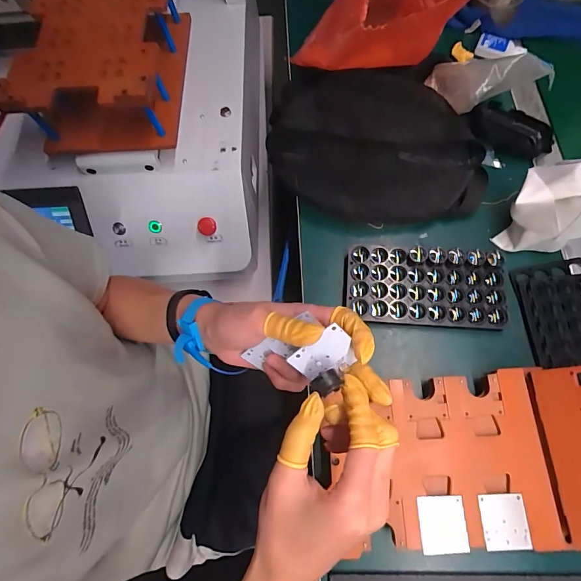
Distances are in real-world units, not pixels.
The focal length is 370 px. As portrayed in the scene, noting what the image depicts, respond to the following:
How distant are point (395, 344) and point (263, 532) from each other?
0.259 m

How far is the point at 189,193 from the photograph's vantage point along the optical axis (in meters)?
0.588

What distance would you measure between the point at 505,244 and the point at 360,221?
0.636 feet

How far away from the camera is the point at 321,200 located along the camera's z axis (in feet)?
1.671

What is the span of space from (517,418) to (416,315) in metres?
0.150

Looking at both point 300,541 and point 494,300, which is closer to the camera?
point 300,541

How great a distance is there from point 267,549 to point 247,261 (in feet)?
1.463

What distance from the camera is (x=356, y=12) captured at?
0.363 m

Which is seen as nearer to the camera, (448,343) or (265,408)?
(448,343)

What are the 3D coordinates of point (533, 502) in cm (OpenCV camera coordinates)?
(24.2, 21.0, 36.1)

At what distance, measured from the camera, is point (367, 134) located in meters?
0.503

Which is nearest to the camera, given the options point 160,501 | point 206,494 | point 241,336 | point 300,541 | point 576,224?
point 300,541

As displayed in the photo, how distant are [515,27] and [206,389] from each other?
75.9 cm

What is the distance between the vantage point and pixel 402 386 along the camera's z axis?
1.329 ft

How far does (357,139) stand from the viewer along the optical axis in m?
0.507

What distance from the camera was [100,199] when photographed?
0.602 metres

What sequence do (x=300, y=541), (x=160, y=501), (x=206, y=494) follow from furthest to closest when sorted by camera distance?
(x=206, y=494)
(x=160, y=501)
(x=300, y=541)

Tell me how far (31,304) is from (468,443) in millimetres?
417

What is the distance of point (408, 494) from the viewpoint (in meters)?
0.377

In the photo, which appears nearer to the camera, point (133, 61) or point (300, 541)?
point (300, 541)

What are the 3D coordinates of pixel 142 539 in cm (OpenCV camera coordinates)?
(-17.5, 29.7, 46.7)

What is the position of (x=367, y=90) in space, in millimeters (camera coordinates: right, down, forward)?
(109, -280, 498)

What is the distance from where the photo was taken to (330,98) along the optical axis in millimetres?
518
